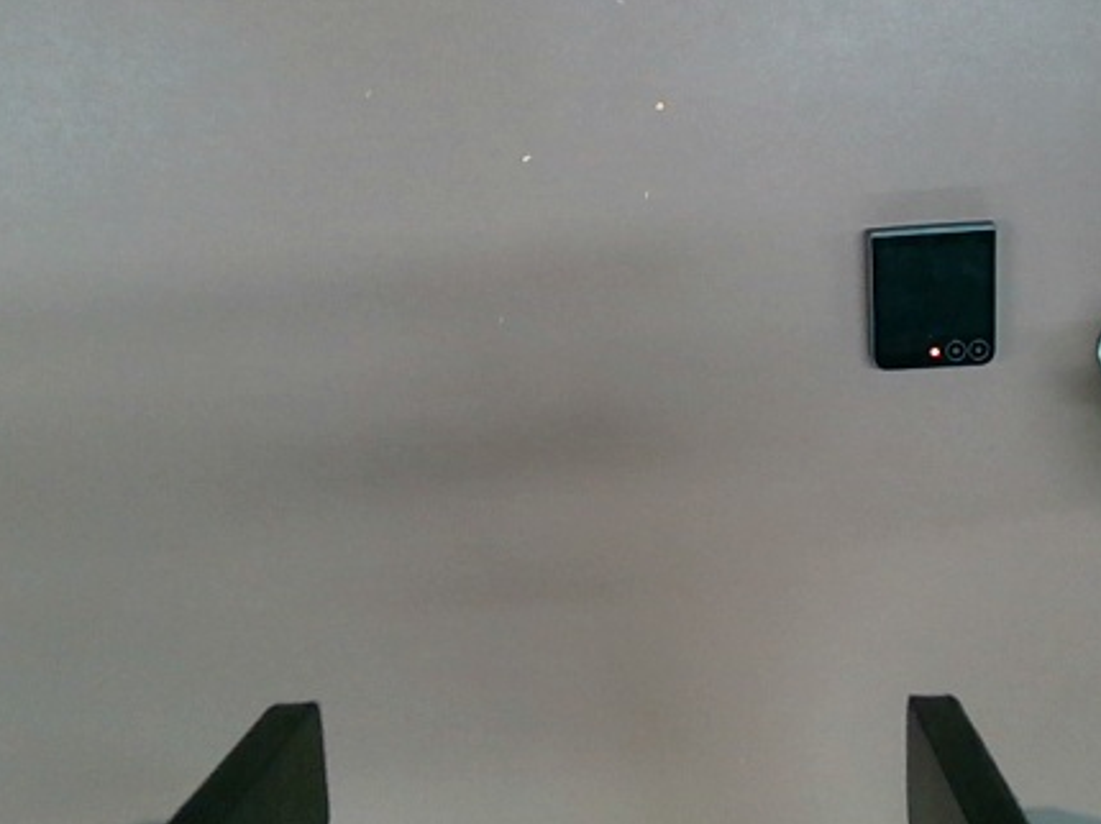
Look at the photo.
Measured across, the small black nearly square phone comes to 7.1cm.
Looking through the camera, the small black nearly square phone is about 57.3cm away.
